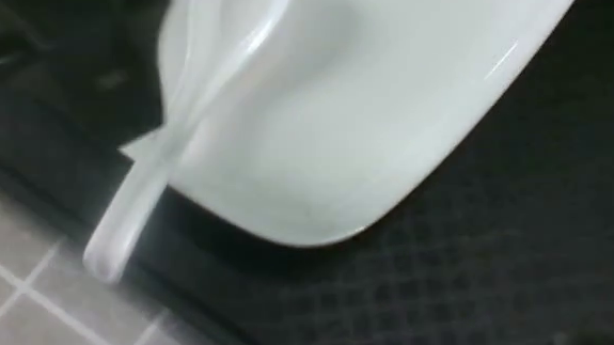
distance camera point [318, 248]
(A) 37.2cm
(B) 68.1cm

(A) 37.2cm

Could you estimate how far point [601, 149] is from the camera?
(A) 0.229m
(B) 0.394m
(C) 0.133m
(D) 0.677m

(B) 0.394m

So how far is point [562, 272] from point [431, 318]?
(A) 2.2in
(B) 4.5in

(A) 2.2in

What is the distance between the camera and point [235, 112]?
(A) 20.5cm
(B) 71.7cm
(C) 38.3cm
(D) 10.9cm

(C) 38.3cm

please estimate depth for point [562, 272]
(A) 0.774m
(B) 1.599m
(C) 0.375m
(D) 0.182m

(C) 0.375m

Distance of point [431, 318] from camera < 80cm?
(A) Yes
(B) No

(A) Yes

